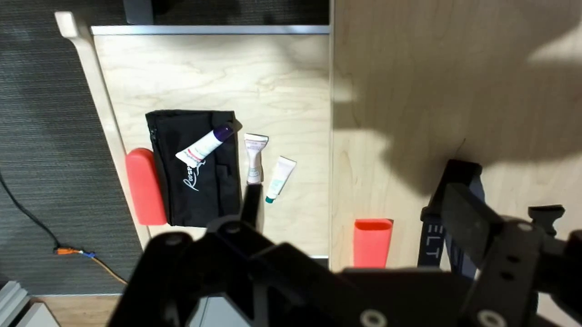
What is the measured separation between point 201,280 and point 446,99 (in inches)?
11.27

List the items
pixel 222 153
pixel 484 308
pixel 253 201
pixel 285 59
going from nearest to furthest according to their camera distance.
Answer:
pixel 484 308
pixel 253 201
pixel 285 59
pixel 222 153

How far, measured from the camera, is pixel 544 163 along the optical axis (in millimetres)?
349

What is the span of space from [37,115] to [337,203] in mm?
1247

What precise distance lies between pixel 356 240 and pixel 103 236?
4.599 ft

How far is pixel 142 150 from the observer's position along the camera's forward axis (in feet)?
1.397

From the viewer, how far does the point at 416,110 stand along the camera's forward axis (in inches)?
12.64

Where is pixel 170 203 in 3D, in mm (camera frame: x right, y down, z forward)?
(-164, 52, 447)

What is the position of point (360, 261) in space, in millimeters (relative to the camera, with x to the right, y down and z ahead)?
(83, 120, 411)

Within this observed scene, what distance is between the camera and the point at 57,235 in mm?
1451

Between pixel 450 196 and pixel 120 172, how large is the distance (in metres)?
0.425

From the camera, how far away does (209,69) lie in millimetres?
378

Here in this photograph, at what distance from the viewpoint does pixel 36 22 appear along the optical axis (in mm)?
1010

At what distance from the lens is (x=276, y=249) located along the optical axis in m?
0.096

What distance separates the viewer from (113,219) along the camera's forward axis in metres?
1.404

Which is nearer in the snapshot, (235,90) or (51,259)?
(235,90)

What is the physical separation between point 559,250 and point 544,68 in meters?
0.258

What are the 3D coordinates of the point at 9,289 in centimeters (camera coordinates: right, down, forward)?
(-133.9, 59.0, 157.9)

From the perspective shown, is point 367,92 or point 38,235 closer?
point 367,92

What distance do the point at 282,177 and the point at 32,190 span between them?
1357 mm

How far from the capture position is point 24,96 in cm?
113.4

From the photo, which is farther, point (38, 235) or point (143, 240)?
point (38, 235)

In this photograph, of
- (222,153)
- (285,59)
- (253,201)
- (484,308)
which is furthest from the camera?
(222,153)
